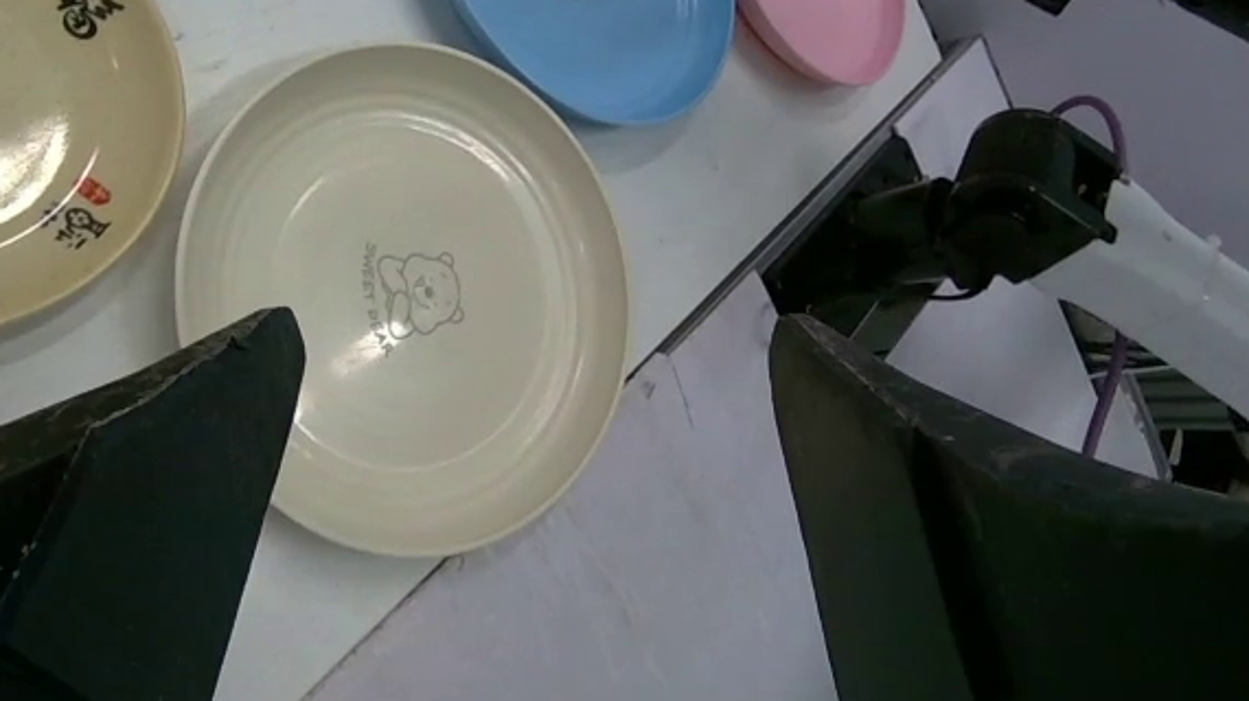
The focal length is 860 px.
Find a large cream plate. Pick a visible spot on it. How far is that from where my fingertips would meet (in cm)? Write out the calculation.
Where the fingertips would meet: pixel (530, 330), depth ≈ 14.9 cm
Large cream plate: pixel (399, 198), depth ≈ 35.5 cm
Ahead = object depth - fingertip depth = 35.5 - 14.9 = 20.6 cm
Right of the fingertips ≈ -6.1 cm
Down from the fingertips ≈ -3.1 cm
Distance = sqrt(ahead^2 + right^2 + down^2) = sqrt(20.6^2 + (-6.1)^2 + (-3.1)^2) = 21.7 cm
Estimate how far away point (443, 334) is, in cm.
35.5
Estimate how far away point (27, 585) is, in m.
0.076
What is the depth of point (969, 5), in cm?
72.3
